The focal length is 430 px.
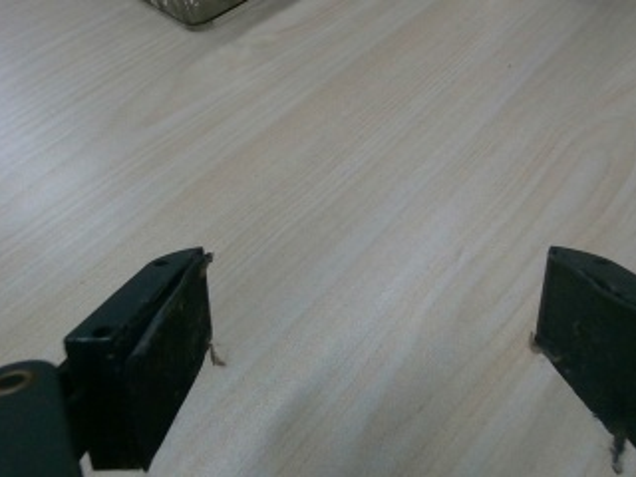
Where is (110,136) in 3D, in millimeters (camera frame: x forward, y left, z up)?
(218, 102, 51)

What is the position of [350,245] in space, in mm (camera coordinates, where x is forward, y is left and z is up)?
(163, -13, -3)

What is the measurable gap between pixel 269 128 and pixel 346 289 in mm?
95

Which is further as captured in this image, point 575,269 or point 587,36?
point 587,36

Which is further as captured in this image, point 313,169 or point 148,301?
point 313,169

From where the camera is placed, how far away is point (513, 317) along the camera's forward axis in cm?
13.9

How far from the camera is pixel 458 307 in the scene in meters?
0.144

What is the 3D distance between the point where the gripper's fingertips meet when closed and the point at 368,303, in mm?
39

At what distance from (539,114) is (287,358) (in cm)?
15.5

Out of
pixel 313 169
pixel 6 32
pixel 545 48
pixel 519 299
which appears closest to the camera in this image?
pixel 519 299

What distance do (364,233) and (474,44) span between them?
137mm

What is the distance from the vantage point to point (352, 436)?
12.5 centimetres

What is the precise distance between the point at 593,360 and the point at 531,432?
55 mm

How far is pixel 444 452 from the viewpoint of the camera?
0.120 m

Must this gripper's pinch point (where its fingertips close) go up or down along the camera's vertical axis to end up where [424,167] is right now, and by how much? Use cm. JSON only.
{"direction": "up", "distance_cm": 3.7}

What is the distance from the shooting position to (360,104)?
21.0 centimetres

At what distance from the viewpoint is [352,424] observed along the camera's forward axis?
12.7 cm

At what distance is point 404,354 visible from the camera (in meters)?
0.137

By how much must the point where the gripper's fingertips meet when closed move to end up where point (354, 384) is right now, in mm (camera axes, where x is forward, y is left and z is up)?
(21, 4, -38)

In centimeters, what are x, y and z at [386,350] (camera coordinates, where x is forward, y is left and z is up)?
(13.8, -2.2, -3.6)

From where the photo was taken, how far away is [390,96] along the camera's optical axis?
21.0cm

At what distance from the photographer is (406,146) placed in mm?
190

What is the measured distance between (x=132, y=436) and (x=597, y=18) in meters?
0.286

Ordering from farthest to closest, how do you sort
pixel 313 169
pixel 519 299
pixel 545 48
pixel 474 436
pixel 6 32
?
pixel 6 32 → pixel 545 48 → pixel 313 169 → pixel 519 299 → pixel 474 436

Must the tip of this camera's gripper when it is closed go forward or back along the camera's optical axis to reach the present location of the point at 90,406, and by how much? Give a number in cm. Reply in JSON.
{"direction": "back", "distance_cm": 4.7}

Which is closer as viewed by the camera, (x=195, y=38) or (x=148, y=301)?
(x=148, y=301)

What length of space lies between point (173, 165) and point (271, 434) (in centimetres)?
12.7
